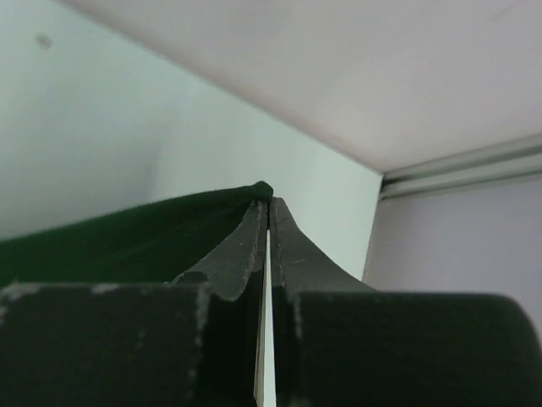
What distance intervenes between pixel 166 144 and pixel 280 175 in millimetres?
137

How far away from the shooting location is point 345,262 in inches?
17.80

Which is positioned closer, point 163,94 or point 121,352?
point 121,352

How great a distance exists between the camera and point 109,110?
34.6cm

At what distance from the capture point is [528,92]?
281 millimetres

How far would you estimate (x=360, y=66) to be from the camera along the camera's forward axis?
0.982 feet

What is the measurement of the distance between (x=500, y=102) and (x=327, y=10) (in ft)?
0.556

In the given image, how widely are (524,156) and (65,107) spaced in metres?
0.433

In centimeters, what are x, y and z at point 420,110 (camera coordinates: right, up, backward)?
(14.1, 8.9, -33.8)

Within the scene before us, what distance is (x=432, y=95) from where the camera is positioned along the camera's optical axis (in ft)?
1.023

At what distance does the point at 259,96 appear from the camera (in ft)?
1.267

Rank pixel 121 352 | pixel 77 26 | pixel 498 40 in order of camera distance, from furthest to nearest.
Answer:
pixel 77 26, pixel 498 40, pixel 121 352

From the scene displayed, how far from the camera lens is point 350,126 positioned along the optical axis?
0.399 metres

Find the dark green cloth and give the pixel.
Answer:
(108, 246)

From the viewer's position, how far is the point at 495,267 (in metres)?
0.340

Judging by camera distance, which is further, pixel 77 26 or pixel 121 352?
pixel 77 26

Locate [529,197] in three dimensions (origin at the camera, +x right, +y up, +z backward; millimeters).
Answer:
(244, 6, -336)

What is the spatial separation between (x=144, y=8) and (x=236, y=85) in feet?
0.370
